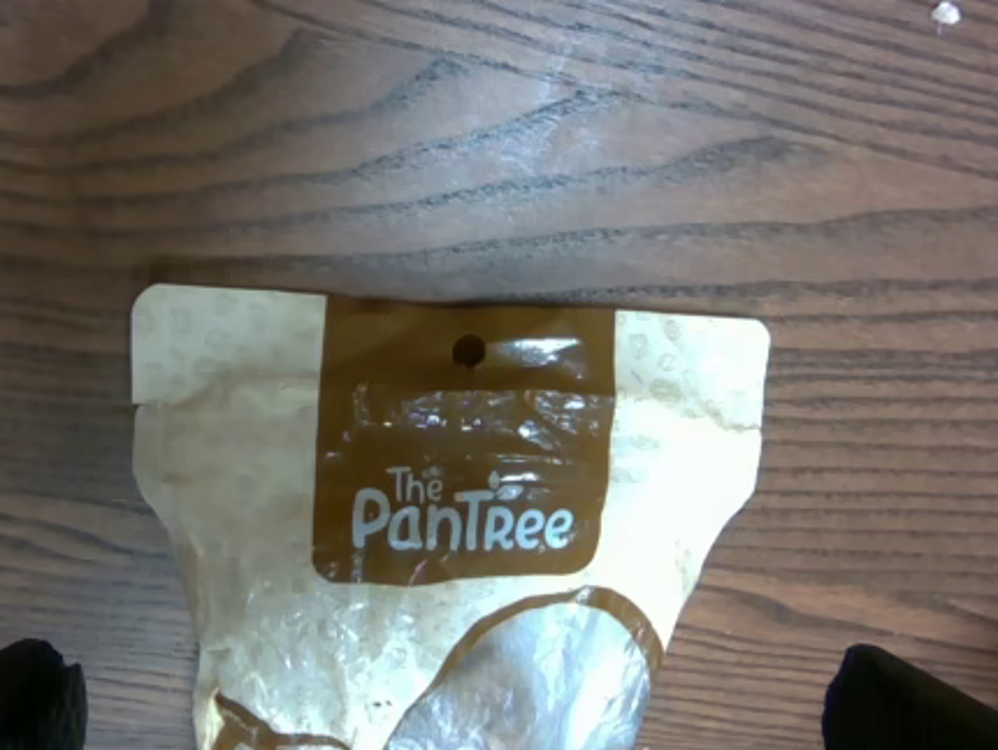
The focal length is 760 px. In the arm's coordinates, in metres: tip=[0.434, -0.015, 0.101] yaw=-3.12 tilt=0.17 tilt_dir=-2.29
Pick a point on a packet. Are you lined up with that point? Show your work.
Packet: pixel (444, 479)
Spot straight below the gripper: (384, 456)
Offset right in the image ≈ 0.014 m
Offset up in the image ≈ -0.006 m
Image right, in the arm's axes = (cos(yaw), sin(yaw)) = (cos(-3.12), sin(-3.12)) = (-1.000, -0.022)
Image up, in the arm's axes = (-sin(yaw), cos(yaw)) = (0.022, -1.000)
Move = offset right × image right + offset up × image up = 0.014 × (-1.000, -0.022) + (-0.006) × (0.022, -1.000) = (-0.014, 0.006) m
Target = tip + move = (0.434, -0.015) + (-0.014, 0.006) = (0.420, -0.009) m
Distance to move = √((-0.014)² + 0.006²) = 0.015 m
Lined up (within 0.02 m)? 0.015 < 0.02, so yes
